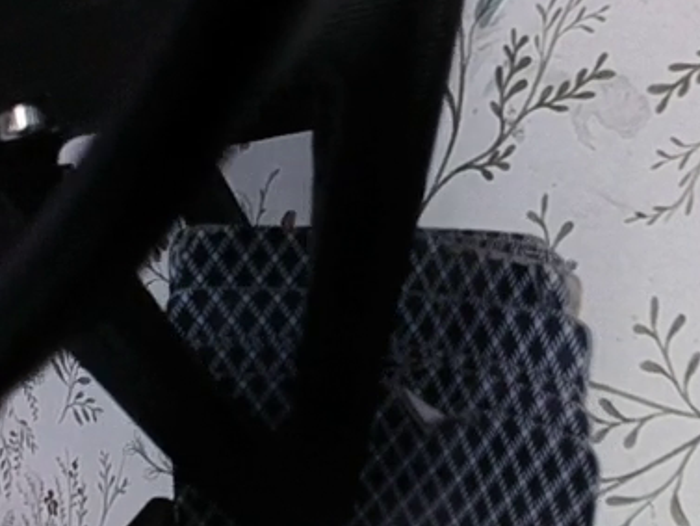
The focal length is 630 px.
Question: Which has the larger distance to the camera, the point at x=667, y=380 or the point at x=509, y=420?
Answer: The point at x=667, y=380

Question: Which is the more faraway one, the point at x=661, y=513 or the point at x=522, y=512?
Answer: The point at x=661, y=513

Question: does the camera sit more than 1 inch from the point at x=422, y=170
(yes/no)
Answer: Yes

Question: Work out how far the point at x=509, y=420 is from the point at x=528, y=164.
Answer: 4.8 inches

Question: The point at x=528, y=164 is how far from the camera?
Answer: 7.0 inches

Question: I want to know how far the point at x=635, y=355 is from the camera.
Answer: 6.3 inches

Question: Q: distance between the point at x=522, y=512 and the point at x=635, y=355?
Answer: 4.2 inches

